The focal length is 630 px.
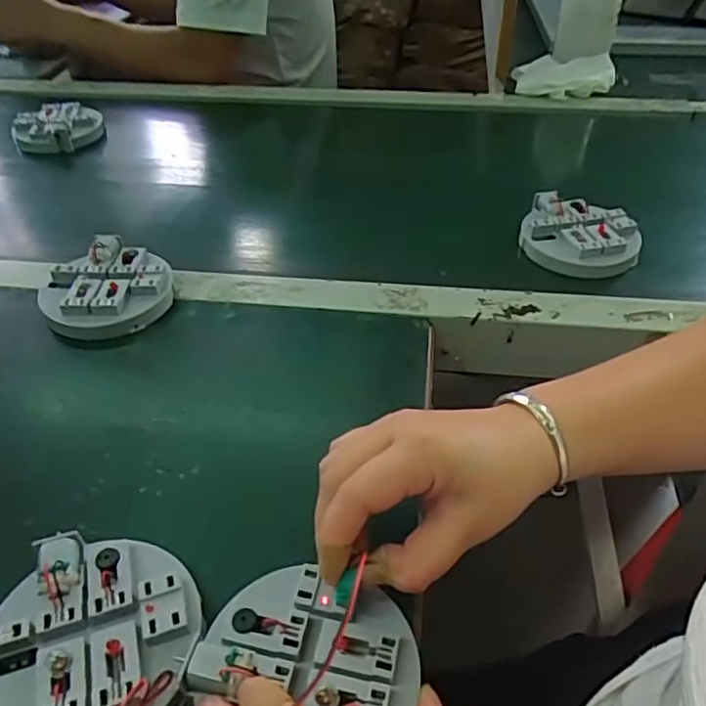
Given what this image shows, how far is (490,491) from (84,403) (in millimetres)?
290

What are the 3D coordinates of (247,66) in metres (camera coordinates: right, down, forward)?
(-0.168, -0.457, 1.003)

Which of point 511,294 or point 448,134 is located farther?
point 448,134

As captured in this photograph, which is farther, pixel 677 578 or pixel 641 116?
pixel 641 116

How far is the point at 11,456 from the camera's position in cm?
41.1

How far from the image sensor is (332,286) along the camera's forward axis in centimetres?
53.3

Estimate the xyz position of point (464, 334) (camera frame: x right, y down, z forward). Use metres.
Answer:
(0.091, -0.015, 0.510)

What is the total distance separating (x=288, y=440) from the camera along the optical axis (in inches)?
16.17

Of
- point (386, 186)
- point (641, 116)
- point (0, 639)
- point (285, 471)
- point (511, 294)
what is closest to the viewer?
point (0, 639)

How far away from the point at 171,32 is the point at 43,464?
74.1 cm

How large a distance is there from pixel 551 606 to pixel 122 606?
0.848 meters

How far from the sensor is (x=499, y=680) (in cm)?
49.5

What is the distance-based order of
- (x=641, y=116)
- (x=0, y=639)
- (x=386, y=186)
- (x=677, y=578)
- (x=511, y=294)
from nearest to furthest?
(x=0, y=639) < (x=511, y=294) < (x=677, y=578) < (x=641, y=116) < (x=386, y=186)

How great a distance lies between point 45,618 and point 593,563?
35.46 inches

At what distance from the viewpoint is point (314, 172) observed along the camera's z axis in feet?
3.099

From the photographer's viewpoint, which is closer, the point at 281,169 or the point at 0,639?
the point at 0,639

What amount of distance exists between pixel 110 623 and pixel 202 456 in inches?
4.64

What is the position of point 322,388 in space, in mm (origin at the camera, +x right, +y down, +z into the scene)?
(-22, 25, 441)

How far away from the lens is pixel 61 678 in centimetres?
28.5

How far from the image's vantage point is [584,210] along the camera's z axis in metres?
0.587

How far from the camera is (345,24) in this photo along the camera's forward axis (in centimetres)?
217.7

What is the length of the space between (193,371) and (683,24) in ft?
3.175

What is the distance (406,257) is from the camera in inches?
41.32
